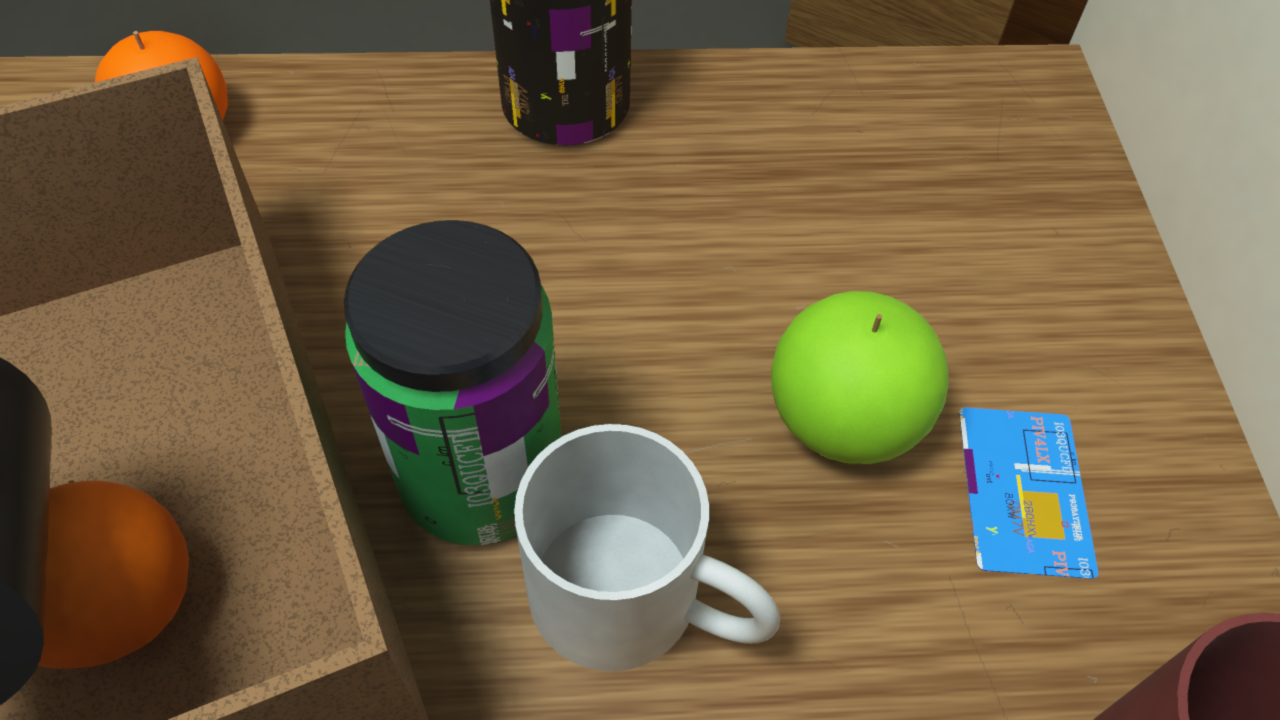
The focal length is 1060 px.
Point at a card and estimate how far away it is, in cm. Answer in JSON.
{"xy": [1026, 494], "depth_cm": 49.9}
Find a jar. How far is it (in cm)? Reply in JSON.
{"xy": [455, 371], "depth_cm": 36.7}
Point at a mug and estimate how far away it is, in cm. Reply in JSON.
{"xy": [624, 540], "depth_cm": 47.8}
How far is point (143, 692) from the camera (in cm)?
43.6
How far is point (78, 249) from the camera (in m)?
0.530
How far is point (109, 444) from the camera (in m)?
0.501
